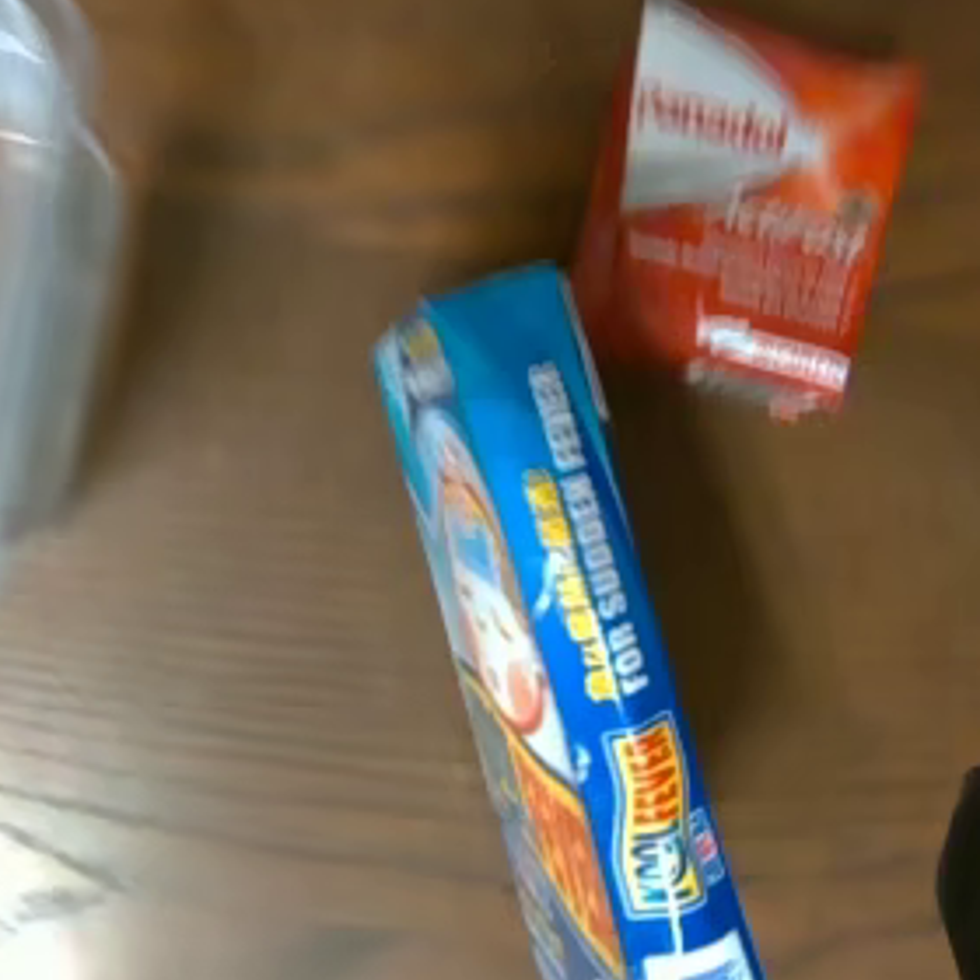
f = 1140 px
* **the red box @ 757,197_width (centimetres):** 7.0
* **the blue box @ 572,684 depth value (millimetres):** 198
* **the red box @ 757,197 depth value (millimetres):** 267
